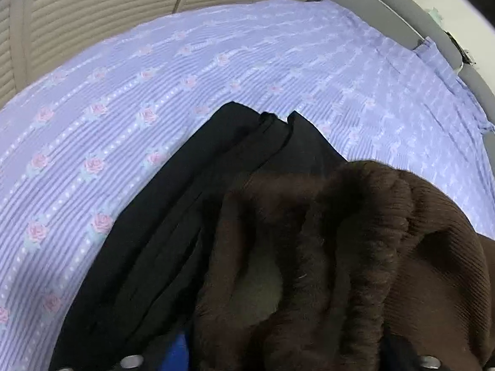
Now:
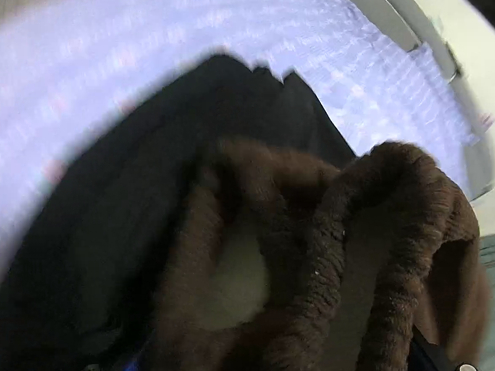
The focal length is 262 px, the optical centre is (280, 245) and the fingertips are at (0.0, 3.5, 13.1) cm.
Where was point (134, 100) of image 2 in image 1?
[164, 152]
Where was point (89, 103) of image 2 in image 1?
[123, 160]
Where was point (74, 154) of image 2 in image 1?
[118, 206]
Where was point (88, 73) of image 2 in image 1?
[116, 132]
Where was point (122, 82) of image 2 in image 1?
[149, 137]
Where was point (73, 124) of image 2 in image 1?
[112, 181]
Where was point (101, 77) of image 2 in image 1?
[129, 134]
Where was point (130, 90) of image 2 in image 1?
[158, 144]
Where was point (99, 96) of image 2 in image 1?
[130, 153]
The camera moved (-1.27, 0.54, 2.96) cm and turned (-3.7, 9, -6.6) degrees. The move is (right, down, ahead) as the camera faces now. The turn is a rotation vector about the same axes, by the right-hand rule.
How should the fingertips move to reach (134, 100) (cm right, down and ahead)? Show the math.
Match in image 1: (164, 152)
Lens distortion: too large to triangulate
Depth: about 18.2 cm
Right of the camera: about -13.2 cm
Down from the camera: about -13.1 cm
From the fingertips = (right, down, depth) - fingertips = (-13.2, -13.1, 18.2) - (0.0, 3.5, 13.1) = (-13.2, -16.6, 5.1) cm
Between the fingers? no
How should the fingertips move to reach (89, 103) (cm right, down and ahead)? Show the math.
Match in image 1: (123, 160)
Lens distortion: too large to triangulate
Depth: about 15.3 cm
Right of the camera: about -16.3 cm
Down from the camera: about -12.2 cm
From the fingertips = (right, down, depth) - fingertips = (-16.3, -12.2, 15.3) - (0.0, 3.5, 13.1) = (-16.3, -15.7, 2.2) cm
Between the fingers? no
